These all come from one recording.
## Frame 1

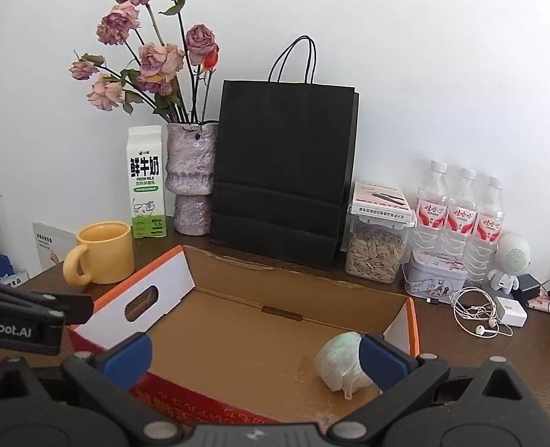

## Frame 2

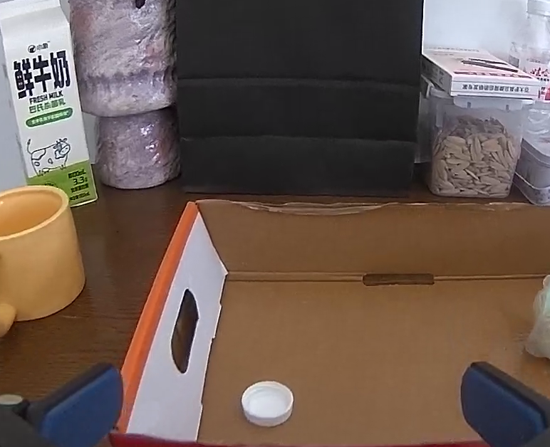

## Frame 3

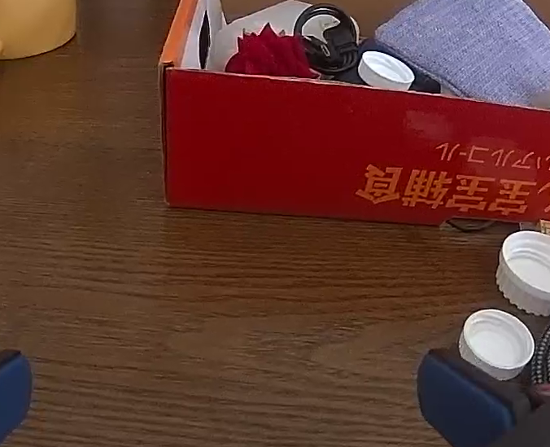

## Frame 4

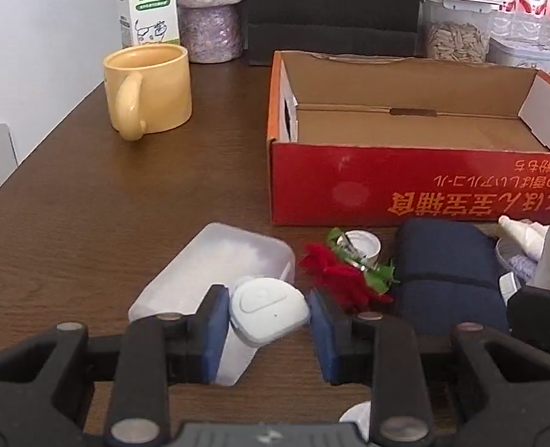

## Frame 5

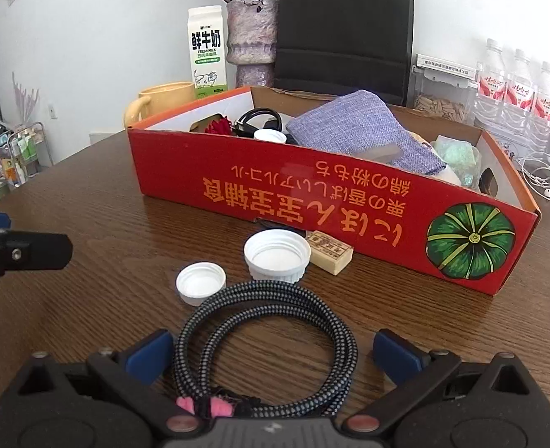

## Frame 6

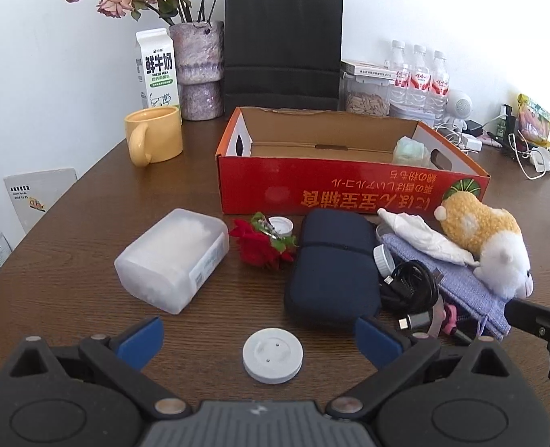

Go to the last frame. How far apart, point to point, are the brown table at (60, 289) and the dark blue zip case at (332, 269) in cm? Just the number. 25.1
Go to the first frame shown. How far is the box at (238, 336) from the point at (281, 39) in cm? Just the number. 58.1
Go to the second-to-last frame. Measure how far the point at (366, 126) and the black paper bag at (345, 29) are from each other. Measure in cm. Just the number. 34.4
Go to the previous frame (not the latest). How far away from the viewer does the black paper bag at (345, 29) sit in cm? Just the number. 46.8
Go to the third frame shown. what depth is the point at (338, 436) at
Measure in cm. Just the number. 19.5
